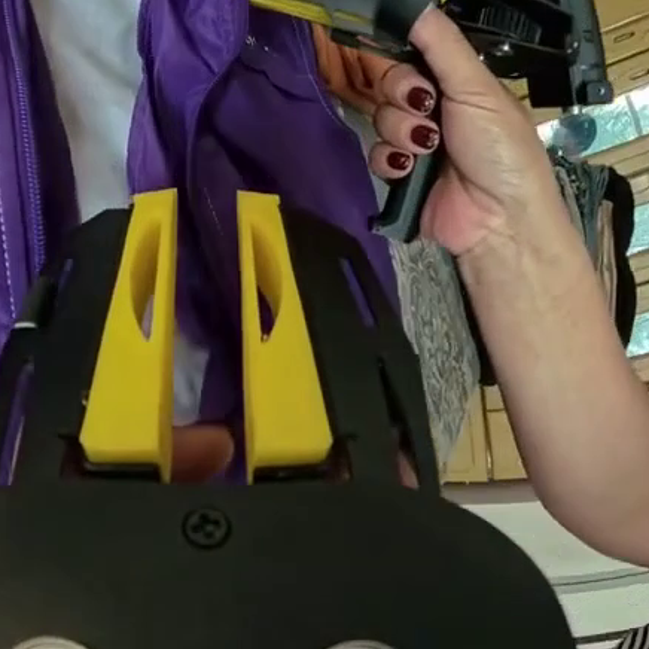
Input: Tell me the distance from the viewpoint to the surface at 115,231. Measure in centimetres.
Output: It's 9.2 cm away.
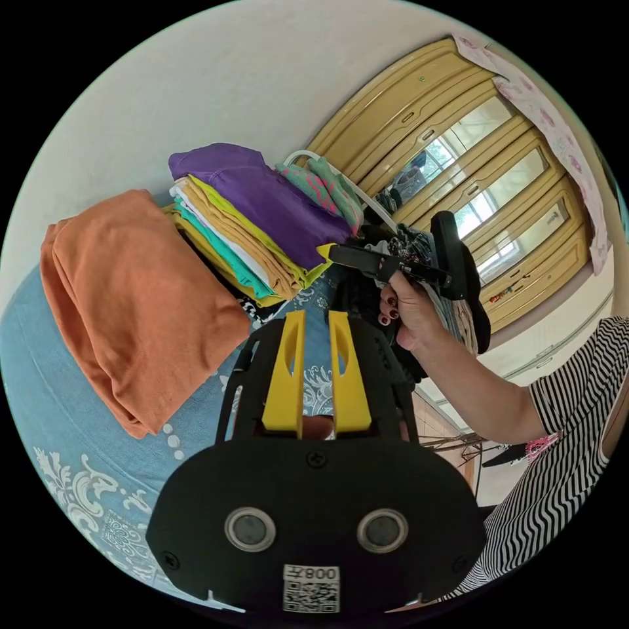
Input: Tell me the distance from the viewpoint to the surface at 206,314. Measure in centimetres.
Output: It's 23.2 cm away.
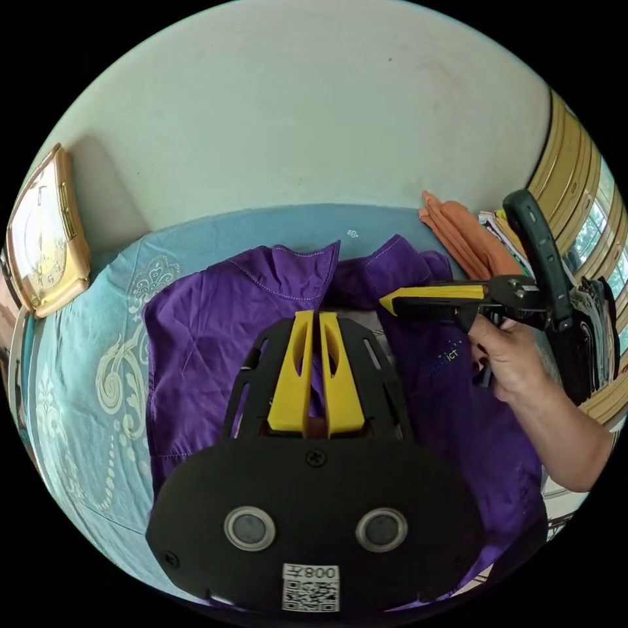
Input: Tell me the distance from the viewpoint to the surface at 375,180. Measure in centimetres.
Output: It's 41.9 cm away.
